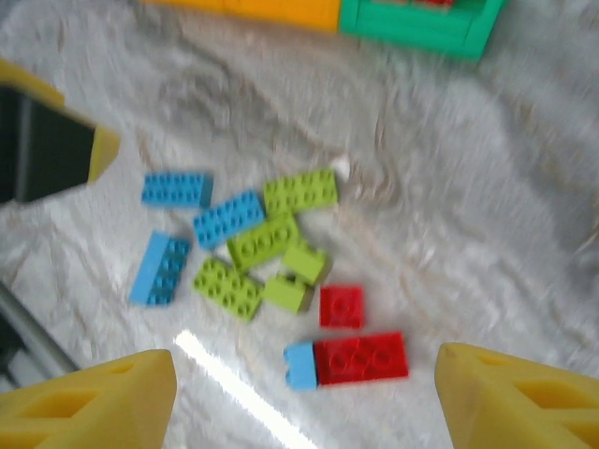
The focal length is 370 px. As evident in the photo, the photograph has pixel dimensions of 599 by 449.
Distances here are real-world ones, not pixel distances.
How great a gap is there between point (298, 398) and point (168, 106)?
314 mm

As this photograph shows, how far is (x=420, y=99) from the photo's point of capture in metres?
0.32

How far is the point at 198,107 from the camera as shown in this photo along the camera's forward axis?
1.238ft

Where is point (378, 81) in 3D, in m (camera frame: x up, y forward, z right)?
(0.130, 0.331, 0.071)

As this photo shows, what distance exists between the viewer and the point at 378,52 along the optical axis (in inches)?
13.29

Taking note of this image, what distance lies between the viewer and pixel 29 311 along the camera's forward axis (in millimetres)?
375

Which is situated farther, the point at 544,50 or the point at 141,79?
the point at 141,79

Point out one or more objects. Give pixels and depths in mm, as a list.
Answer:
- green bin (421, 23): 287 mm
- long red brick (360, 357): 265 mm

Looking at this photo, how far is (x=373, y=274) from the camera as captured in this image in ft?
0.96

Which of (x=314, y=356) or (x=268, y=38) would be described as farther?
(x=268, y=38)

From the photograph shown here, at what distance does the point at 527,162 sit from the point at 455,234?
0.261ft

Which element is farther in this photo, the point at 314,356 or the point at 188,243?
the point at 188,243

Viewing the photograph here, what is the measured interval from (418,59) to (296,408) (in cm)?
31.5

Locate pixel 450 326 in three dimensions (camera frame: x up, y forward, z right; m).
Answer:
(-0.076, 0.271, 0.112)

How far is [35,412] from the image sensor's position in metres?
0.07

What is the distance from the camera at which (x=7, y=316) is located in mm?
379

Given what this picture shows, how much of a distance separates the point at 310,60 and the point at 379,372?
28.7cm

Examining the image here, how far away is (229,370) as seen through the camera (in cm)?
30.6
